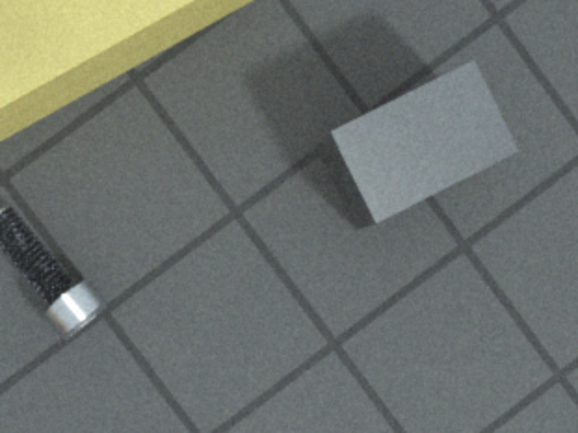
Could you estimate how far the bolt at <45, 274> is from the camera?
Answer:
0.262 meters.
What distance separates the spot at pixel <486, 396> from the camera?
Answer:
0.282 meters.
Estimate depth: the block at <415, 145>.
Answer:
0.254 meters.
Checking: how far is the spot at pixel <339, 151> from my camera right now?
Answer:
0.254 meters.
